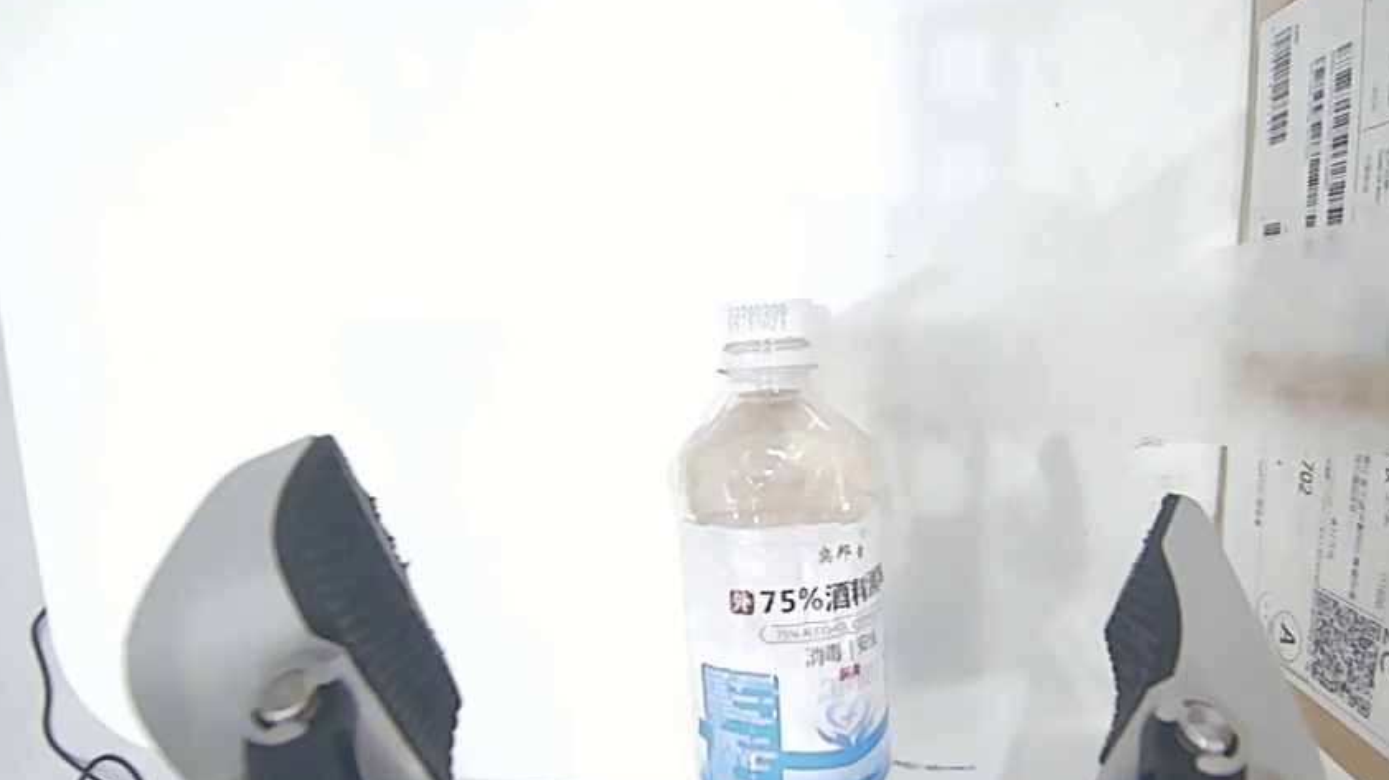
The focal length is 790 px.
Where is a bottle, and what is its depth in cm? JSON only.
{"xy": [781, 483], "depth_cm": 21.5}
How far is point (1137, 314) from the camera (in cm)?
26.6
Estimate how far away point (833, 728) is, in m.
0.221
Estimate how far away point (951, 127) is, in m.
0.257
